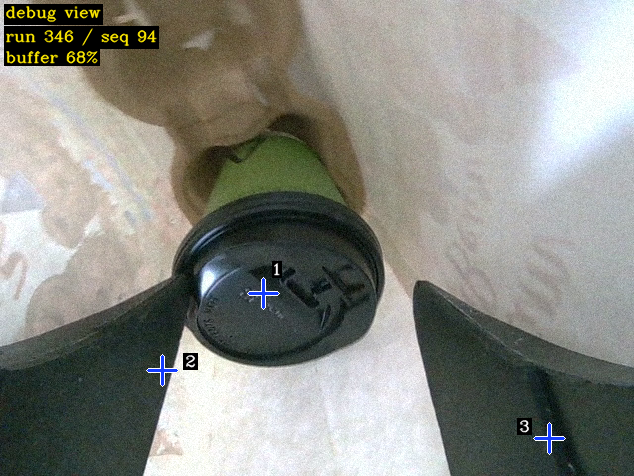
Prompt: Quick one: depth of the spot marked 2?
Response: About 0.124 m from the camera.

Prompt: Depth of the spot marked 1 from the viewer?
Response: It's about 0.144 m away.

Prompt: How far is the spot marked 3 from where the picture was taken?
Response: 0.064 m from the camera.

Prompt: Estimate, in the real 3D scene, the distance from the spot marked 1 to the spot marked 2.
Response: It's about 0.042 m.

